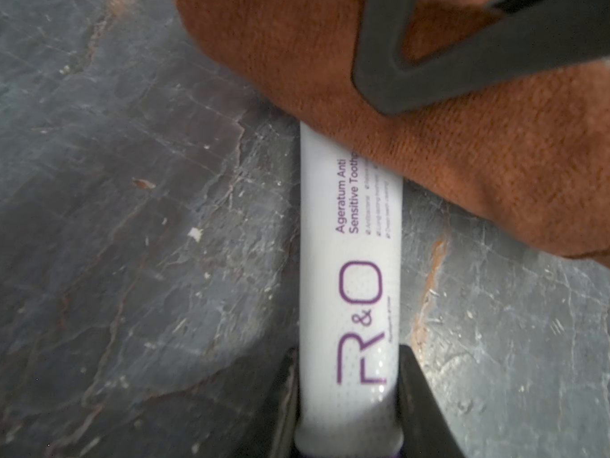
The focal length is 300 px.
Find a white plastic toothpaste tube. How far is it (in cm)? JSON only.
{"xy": [347, 431], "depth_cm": 7.0}
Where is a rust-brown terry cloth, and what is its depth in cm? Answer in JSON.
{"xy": [559, 152], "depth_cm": 7.2}
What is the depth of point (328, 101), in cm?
8.6
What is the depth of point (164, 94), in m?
0.117
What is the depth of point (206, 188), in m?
0.109
